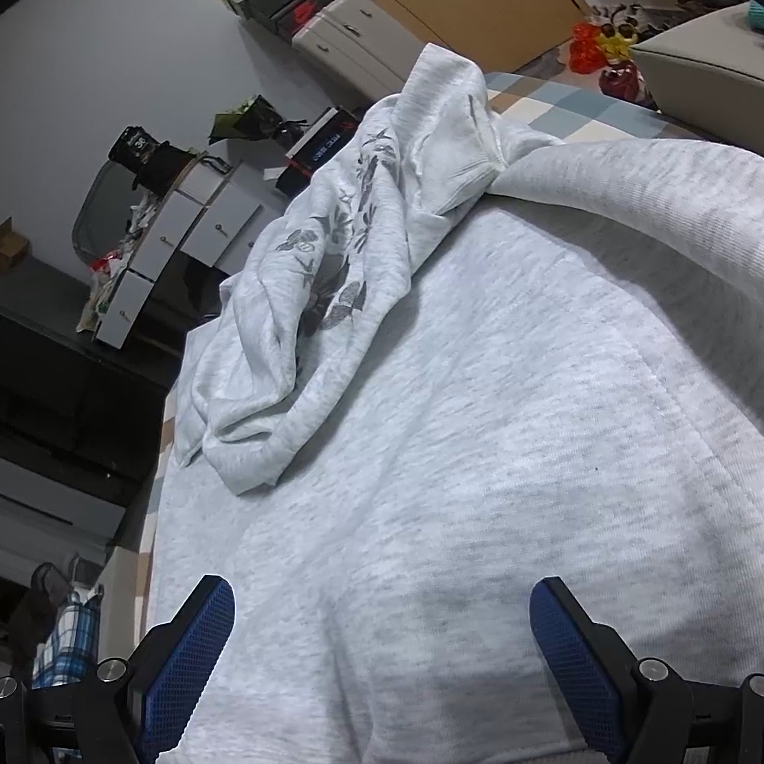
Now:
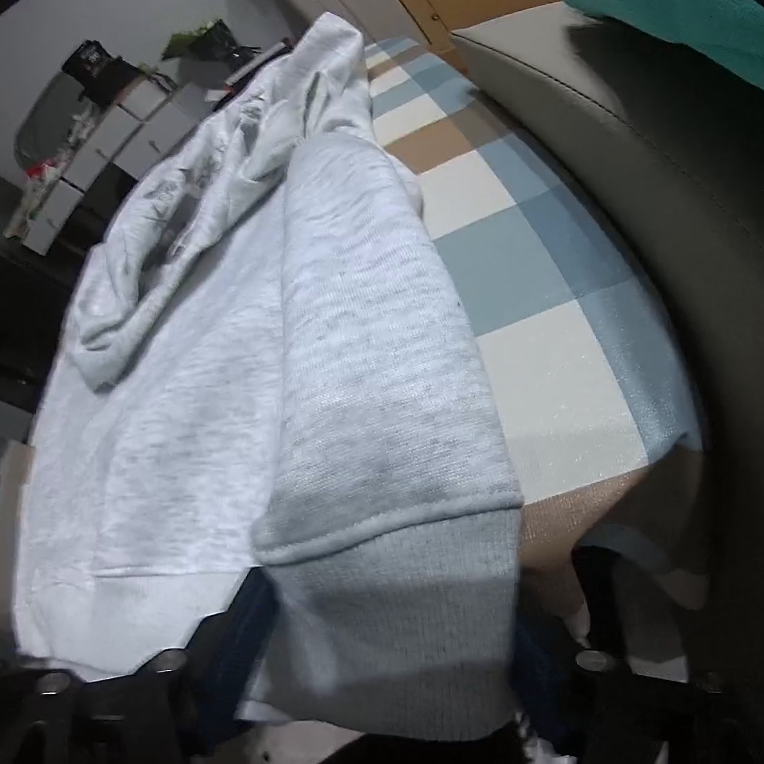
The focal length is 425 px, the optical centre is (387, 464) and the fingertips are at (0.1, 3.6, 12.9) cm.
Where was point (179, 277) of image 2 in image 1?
[372, 336]
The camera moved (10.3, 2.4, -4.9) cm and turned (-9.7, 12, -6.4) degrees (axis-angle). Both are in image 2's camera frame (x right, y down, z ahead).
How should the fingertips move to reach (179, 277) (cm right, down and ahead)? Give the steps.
Same point in image 1: (372, 336)
Lens distortion: too large to triangulate
Depth by eye ≈ 25.8 cm
Right of the camera ≈ -15.0 cm
Down from the camera ≈ -13.5 cm
From the fingertips = (right, down, depth) − fingertips = (-15.0, -13.5, 25.8) − (0.1, 3.6, 12.9) = (-15.1, -17.1, 12.9) cm
Between the fingers? no
